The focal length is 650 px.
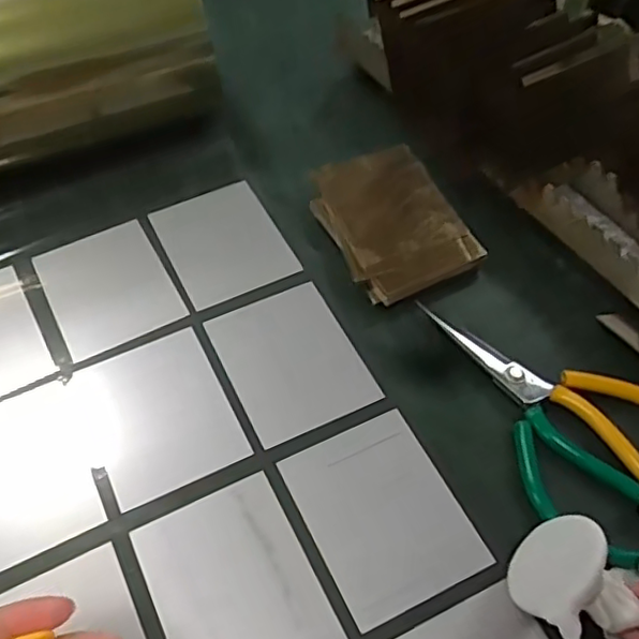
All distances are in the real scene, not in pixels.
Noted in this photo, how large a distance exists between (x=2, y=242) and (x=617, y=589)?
438 mm

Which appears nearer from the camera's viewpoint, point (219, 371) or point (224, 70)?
point (219, 371)

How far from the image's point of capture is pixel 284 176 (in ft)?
1.619

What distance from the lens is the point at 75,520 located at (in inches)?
13.53

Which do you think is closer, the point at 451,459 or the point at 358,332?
the point at 451,459

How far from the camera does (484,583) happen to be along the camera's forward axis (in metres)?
0.333

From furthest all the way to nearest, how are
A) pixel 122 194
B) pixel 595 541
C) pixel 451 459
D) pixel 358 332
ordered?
pixel 122 194 > pixel 358 332 > pixel 451 459 > pixel 595 541

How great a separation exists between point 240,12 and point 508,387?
0.453 metres

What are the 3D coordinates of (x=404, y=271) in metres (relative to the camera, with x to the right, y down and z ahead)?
(0.056, -0.032, 0.436)

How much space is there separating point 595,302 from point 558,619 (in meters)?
0.208

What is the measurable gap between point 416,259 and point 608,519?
0.194m

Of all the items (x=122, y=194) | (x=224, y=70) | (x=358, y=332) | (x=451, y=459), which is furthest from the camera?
(x=224, y=70)

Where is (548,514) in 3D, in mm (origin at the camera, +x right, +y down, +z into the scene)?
(121, 103, 347)

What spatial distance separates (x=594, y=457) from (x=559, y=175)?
0.205 meters

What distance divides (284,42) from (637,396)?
0.420 metres

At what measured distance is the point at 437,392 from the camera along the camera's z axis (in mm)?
393

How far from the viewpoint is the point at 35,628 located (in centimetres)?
23.7

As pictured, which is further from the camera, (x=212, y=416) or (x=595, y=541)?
(x=212, y=416)

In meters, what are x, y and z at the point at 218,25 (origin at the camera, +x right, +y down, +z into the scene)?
(-0.097, -0.279, 0.618)

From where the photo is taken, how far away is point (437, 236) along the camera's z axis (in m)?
0.457

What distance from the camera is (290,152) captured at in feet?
1.668

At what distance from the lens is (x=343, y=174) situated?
0.490 m

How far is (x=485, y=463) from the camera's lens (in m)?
0.369
